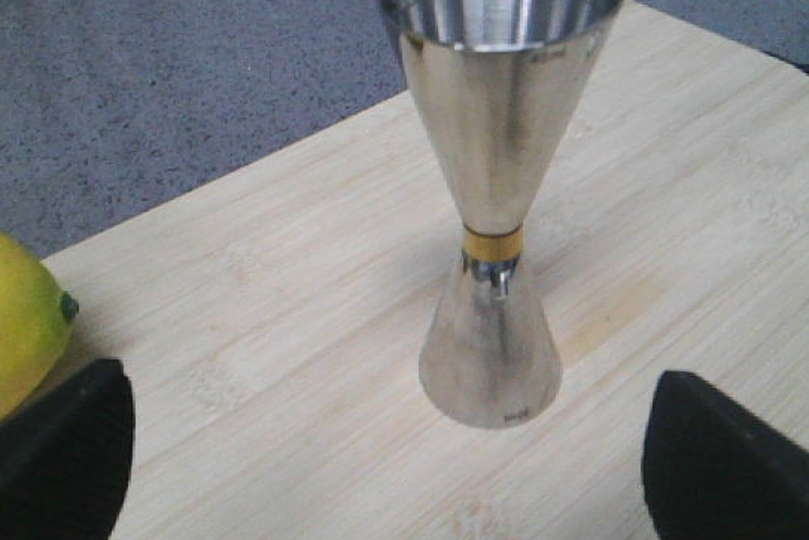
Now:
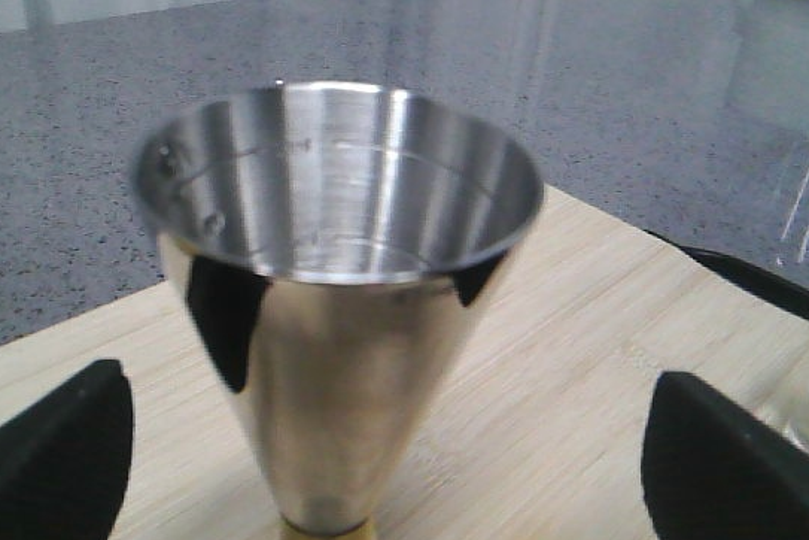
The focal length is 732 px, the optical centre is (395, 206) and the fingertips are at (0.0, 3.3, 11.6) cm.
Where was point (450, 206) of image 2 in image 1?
[565, 16]
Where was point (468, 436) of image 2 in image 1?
[593, 217]
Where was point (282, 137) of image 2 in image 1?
out of view
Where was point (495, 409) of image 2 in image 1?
[615, 198]
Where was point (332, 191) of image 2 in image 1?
[489, 15]
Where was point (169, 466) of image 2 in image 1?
[373, 238]
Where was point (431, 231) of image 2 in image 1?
[553, 33]
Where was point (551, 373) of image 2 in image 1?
[665, 171]
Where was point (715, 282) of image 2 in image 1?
out of view
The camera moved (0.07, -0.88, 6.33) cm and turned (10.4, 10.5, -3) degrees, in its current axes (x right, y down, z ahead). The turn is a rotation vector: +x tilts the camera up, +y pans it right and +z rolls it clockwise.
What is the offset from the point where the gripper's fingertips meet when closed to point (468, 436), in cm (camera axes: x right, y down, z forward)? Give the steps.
Same point in image 1: (593, 217)
Lens distortion: small
Corrected for the turn = (593, 217) rotated by (-10.4, -10.5, 3) degrees = (452, 356)
Shift in y = 356 - 436 = -80 px
Pixels from centre = 356 - 206 = 150 px
Depth = (focal length × move down - pixels from centre × move ahead) / shift = (732 × (-0.88) - 150 × 6.33) / (-80) = (-644.16 - 949.5) / (-80) = -1593.66 / (-80) = 19.9 cm
Right of the camera = (x - centre x) × depth / focal length = (468 - 395) × 19.9 / 732 = 2.0 cm
Down from the camera = (y - centre y) × depth / focal length = (436 - 206) × 19.9 / 732 = 6.3 cm
From the fingertips = (right, down, depth) - fingertips = (2.0, 6.3, 19.9) - (0.0, 3.3, 11.6) = (2.0, 3.0, 8.3) cm
Would closing now pinch that exact spot? no
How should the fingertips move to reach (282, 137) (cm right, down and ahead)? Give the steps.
Same point in image 1: out of view, so can't triangulate
Depth ≈ 9.9 cm
Right of the camera = (x - centre x) × depth / focal length = (282 - 395) × 9.9 / 732 = -1.5 cm
Down from the camera = (y - centre y) × depth / focal length = (137 - 206) × 9.9 / 732 = -0.9 cm
From the fingertips = (right, down, depth) - fingertips = (-1.5, -0.9, 9.9) - (0.0, 3.3, 11.6) = (-1.5, -4.2, -1.7) cm
Would closing now pinch that exact spot? no
